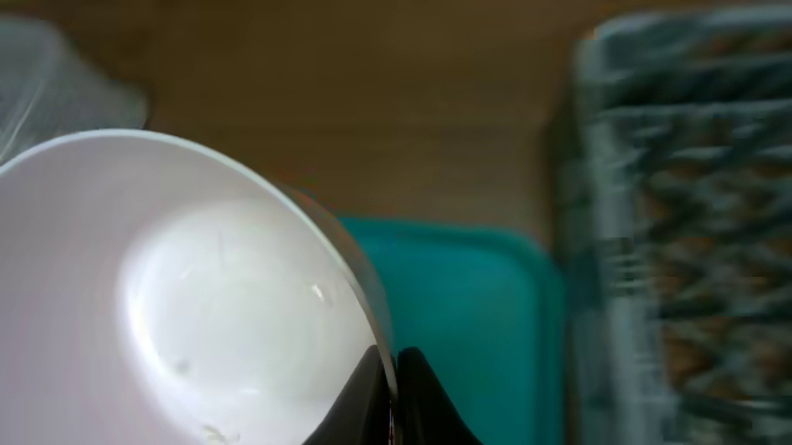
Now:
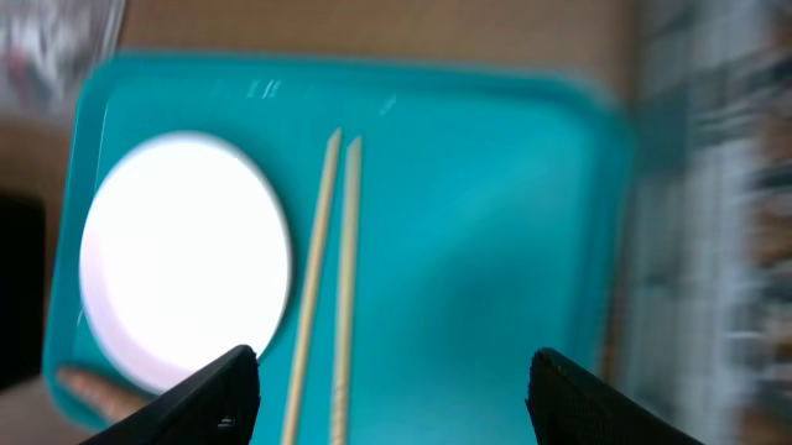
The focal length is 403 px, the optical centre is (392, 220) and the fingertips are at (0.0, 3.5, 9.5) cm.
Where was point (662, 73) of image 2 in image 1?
[574, 236]
